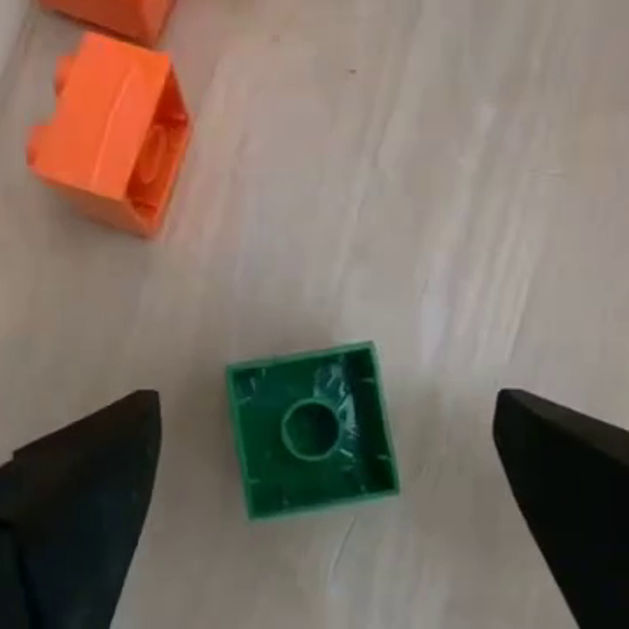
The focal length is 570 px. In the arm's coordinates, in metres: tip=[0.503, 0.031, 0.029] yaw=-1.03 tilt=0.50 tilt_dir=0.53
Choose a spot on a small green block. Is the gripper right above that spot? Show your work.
Small green block: at (310, 430)
Going straight down, the gripper lands at: (329, 410)
Error right in the image ≈ -0.005 m
Error up in the image ≈ -0.004 m
Image right, in the arm's axes = (cos(yaw), sin(yaw)) = (cos(-1.03), sin(-1.03)) = (0.515, -0.857)
Image up, in the arm's axes = (-sin(yaw), cos(yaw)) = (0.857, 0.515)
Move = error right * image right + error up * image up = -0.005 * (0.515, -0.857) + (-0.004) * (0.857, 0.515) = (-0.006, 0.002) m
New position = tip + move = (0.503, 0.031) + (-0.006, 0.002) = (0.497, 0.033) m
Length of the move = sqrt((-0.006)^2 + 0.002^2) = 0.006 m
Lined up (within 0.02 m)? 0.006 < 0.02, so yes
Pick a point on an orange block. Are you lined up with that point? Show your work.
Orange block: at (114, 133)
Going straight down, the gripper lands at: (329, 410)
Error right in the image ≈ -0.044 m
Error up in the image ≈ 0.055 m
Image right, in the arm's axes = (cos(yaw), sin(yaw)) = (cos(-1.03), sin(-1.03)) = (0.515, -0.857)
Image up, in the arm's axes = (-sin(yaw), cos(yaw)) = (0.857, 0.515)
Move = error right * image right + error up * image up = -0.044 * (0.515, -0.857) + 0.055 * (0.857, 0.515) = (0.024, 0.066) m
New position = tip + move = (0.503, 0.031) + (0.024, 0.066) = (0.527, 0.097) m
Length of the move = sqrt(0.024^2 + 0.066^2) = 0.070 m
Lined up (within 0.02 m)? 0.070 >= 0.02, so no
